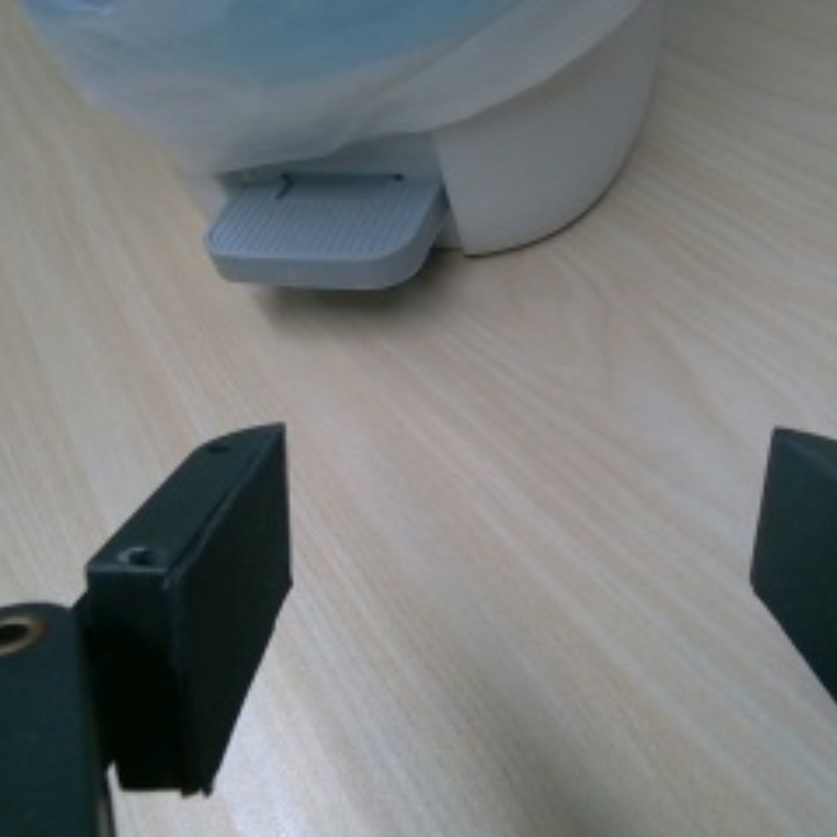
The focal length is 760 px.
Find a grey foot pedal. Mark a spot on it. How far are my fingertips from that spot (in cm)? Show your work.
Where the fingertips would meet: at (508, 462), depth ≈ 11.2 cm
Grey foot pedal: at (322, 231), depth ≈ 21.4 cm
Ahead = object depth - fingertip depth = 21.4 - 11.2 = 10.2 cm
Right of the fingertips ≈ -4.4 cm
Down from the fingertips ≈ -5.9 cm
Straight-line distance = √(ahead² + right² + down²) = √(10.2² + (-4.4)² + (-5.9)²) = 12.6 cm
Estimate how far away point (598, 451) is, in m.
0.187
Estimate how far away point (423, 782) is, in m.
0.147
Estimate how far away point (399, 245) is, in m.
0.205
